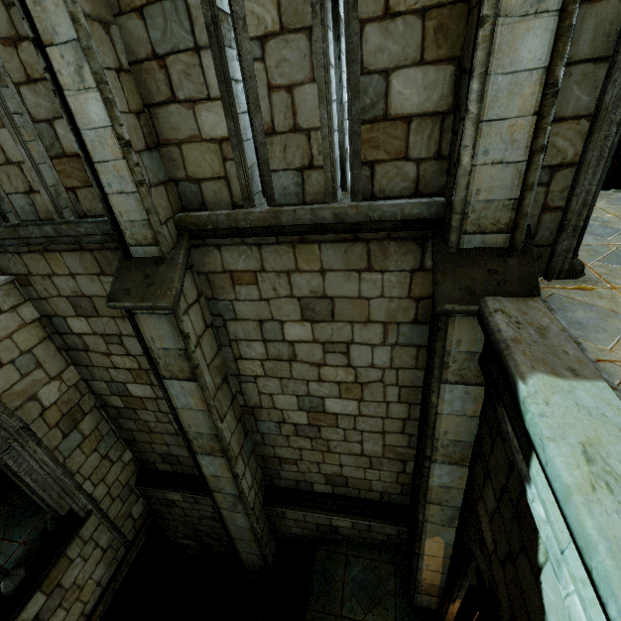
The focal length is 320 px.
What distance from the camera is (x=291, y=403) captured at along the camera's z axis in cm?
533

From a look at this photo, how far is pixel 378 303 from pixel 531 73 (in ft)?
8.04

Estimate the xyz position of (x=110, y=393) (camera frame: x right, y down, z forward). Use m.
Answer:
(-3.90, 1.62, 6.18)

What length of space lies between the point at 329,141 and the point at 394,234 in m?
1.17

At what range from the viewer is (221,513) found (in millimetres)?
6275

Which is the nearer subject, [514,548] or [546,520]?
[546,520]

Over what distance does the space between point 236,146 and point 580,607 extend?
4.26 m

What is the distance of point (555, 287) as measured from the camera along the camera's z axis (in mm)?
3069

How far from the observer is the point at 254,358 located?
4.93m

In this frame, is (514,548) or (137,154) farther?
(137,154)

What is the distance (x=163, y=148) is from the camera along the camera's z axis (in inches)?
138

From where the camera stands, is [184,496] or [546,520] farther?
[184,496]

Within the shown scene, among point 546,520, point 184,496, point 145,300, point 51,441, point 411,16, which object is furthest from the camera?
point 184,496

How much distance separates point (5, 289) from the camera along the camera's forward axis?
4865mm

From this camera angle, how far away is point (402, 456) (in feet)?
18.2

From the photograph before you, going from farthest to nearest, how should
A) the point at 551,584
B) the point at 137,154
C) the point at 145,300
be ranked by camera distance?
the point at 145,300 → the point at 137,154 → the point at 551,584

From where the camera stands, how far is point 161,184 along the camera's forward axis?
11.7 feet

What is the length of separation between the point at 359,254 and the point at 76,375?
5.84 m

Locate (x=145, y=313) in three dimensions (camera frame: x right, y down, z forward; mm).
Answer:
(-2055, 45, 3951)

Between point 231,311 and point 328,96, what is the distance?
285 cm

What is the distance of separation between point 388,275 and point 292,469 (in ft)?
15.5

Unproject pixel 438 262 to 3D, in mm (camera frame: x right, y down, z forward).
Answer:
(1246, -465, 3080)

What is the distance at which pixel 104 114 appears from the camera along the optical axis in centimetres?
304
